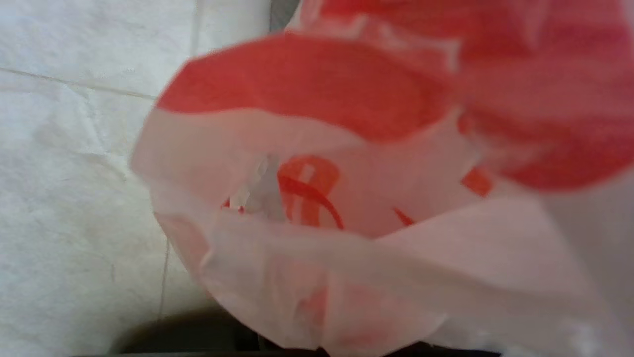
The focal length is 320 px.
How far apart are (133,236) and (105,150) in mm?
129

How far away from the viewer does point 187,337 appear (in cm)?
50.1

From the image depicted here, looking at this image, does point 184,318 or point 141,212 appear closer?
point 141,212

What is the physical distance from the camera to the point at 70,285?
439 millimetres

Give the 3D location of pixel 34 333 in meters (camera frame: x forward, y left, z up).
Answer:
(0.470, 0.413, -0.221)

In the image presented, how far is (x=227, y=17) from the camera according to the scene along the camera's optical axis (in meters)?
0.313

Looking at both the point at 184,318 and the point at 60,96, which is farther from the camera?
the point at 184,318

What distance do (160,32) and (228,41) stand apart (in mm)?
62

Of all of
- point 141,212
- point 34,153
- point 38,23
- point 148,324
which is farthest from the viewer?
point 148,324

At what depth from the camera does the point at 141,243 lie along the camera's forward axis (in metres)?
0.433

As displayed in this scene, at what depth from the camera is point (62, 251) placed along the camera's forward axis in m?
0.406

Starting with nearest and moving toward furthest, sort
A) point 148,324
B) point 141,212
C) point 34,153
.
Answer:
point 34,153 → point 141,212 → point 148,324

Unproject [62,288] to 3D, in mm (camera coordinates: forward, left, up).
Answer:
(438, 348, -144)

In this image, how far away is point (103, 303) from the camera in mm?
471

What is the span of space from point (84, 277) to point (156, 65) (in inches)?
12.37

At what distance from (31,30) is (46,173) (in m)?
0.148

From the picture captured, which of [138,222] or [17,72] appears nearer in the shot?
[17,72]

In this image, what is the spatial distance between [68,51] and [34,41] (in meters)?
0.023

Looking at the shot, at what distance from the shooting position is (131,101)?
1.089 feet

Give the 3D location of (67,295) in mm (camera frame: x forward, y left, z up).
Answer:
(446, 348, -156)

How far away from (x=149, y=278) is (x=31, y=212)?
0.167 metres

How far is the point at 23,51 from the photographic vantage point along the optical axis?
0.285 meters

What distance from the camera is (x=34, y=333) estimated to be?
469 mm
